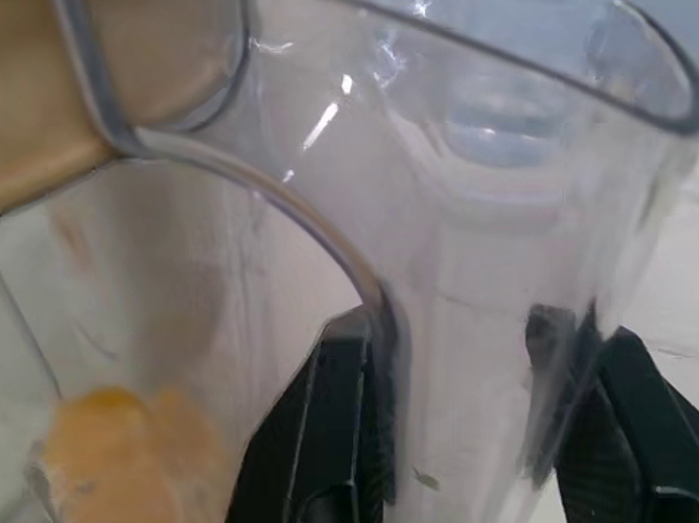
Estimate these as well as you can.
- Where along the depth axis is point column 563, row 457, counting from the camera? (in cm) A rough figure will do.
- 8 cm.
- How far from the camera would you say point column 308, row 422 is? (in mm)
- 65 mm.
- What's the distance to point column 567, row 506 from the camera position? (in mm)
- 83 mm.
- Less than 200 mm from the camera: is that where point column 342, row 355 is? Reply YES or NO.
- YES.
